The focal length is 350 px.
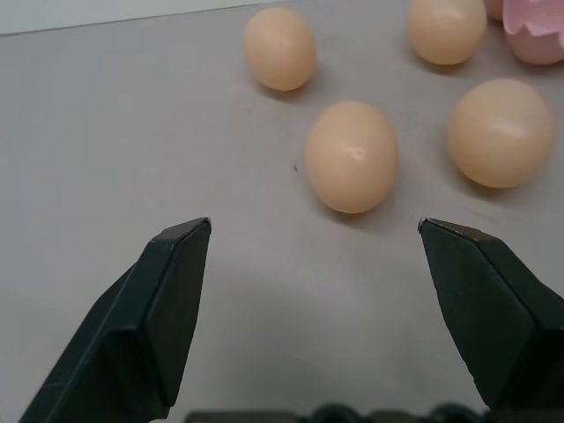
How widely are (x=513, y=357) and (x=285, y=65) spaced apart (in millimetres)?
160

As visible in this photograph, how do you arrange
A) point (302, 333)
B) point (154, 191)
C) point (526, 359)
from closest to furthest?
point (526, 359)
point (302, 333)
point (154, 191)

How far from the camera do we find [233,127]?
0.607 feet

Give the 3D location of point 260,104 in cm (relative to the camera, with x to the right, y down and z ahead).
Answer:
(-1.2, -6.1, 19.4)

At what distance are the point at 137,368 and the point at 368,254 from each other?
9.4 cm

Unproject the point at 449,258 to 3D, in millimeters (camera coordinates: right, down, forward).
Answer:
(42, 11, 86)

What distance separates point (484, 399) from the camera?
0.070m

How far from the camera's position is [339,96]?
0.192 metres

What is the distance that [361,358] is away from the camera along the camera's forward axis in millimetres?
104

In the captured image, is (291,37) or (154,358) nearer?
(154,358)

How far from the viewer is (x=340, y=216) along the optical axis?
0.148m

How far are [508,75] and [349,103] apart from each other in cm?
10.9

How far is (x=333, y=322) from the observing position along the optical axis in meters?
0.115

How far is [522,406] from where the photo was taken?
6.4 centimetres

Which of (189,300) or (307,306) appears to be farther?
(307,306)

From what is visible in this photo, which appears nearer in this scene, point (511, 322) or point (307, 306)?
point (511, 322)

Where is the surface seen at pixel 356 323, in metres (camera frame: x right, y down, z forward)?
(0.024, 0.036, 0.113)

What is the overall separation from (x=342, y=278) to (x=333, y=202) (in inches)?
1.25

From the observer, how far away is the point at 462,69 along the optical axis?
195 mm

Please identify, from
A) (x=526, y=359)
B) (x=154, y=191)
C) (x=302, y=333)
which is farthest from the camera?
(x=154, y=191)

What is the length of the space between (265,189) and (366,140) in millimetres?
51

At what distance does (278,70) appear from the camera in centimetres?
18.0

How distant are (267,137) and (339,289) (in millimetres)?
90
